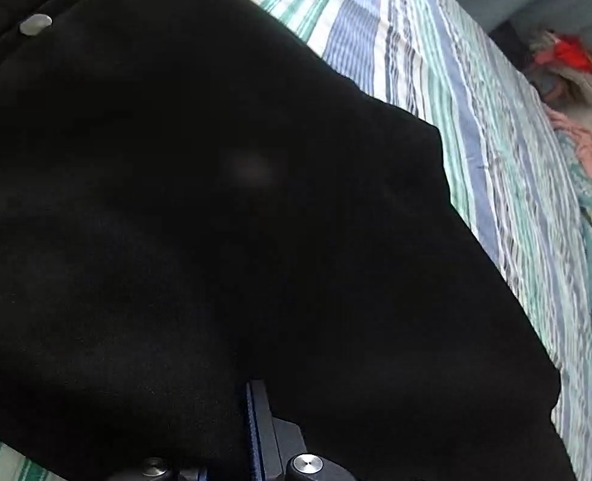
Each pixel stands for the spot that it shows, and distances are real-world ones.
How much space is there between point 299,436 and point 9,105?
137mm

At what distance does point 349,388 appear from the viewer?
145mm

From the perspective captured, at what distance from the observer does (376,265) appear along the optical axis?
0.582 ft

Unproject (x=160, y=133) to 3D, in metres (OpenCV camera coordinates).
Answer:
(-0.047, -0.040, 0.126)

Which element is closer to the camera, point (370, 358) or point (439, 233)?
point (370, 358)

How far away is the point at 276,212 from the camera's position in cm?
15.1

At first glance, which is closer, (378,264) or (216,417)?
(216,417)

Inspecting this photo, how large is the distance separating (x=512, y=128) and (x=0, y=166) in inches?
37.96

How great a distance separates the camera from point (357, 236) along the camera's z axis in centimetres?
17.6

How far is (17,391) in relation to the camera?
7.8 cm

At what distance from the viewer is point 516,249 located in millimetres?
419

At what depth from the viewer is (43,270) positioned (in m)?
0.092

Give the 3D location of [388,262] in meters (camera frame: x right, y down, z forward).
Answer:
(0.046, 0.010, 0.182)

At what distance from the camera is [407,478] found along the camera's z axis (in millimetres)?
139

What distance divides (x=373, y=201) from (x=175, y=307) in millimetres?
115

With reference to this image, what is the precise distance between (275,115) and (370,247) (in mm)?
75

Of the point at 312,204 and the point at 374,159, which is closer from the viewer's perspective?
the point at 312,204
